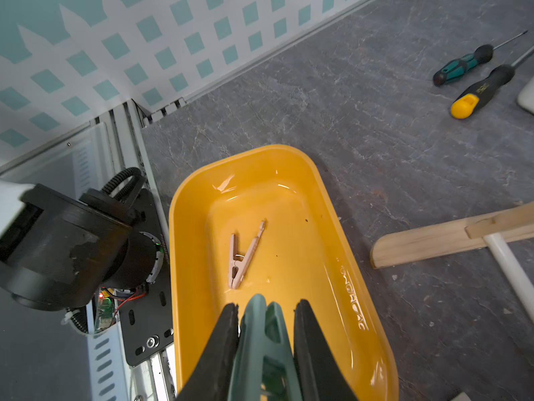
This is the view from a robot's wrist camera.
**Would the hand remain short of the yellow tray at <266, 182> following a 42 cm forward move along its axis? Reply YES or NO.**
NO

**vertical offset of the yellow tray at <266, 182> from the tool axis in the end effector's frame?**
down 3.1 cm

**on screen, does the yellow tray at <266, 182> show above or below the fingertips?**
above

